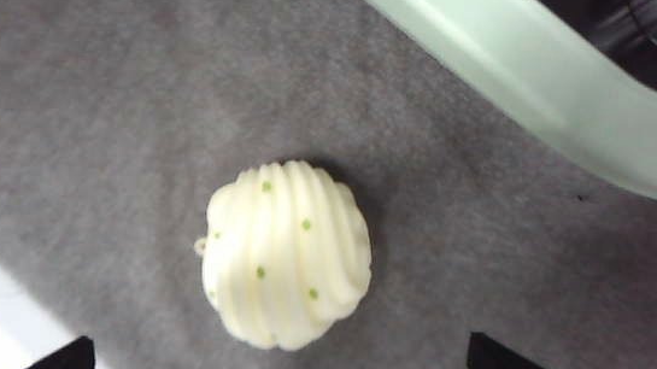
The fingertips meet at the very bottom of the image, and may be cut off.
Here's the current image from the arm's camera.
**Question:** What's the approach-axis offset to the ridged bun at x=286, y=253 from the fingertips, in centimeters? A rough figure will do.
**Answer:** 4 centimeters

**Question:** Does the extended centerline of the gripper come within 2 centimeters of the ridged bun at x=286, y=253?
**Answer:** yes

